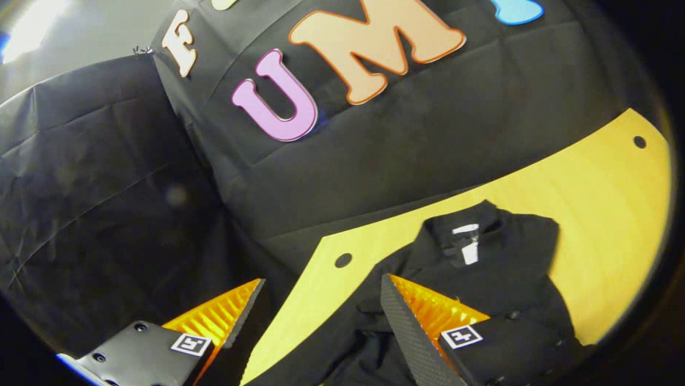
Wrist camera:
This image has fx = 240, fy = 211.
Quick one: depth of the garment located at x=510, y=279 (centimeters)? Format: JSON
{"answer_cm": 28.9}

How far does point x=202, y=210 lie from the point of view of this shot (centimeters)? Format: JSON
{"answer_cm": 93.8}

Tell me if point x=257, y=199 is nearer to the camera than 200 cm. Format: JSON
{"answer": true}

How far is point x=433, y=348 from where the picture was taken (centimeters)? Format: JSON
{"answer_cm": 6.7}

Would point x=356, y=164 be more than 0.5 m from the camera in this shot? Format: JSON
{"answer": true}

